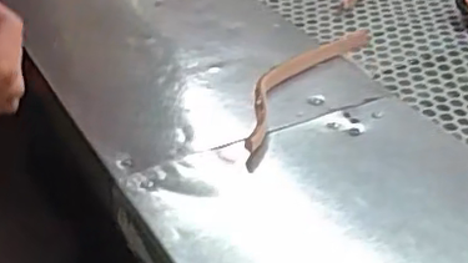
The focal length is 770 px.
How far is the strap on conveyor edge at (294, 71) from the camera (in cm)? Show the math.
Edge pixels: (367, 32), (246, 167)
Physical size ≈ 14.9 cm
Size in pixels = √((367 − 246)² + (167 − 32)²) = 181 px
Depth = focal length × physical size ÷ size in pixels = 770 × 14.9 ÷ 181 = 63.4 cm
